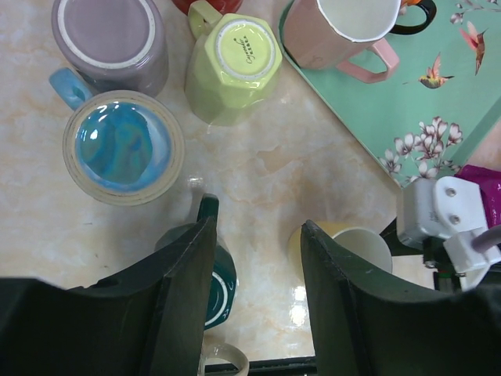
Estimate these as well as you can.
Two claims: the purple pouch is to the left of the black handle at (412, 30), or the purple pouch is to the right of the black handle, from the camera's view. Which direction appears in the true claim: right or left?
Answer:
right
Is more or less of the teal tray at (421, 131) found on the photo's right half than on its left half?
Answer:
more
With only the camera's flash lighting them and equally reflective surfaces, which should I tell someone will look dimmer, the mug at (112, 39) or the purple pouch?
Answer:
the purple pouch
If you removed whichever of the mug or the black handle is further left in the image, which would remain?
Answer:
the black handle
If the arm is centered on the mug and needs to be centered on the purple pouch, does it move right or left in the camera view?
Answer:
right
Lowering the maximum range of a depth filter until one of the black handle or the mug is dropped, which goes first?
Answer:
the black handle
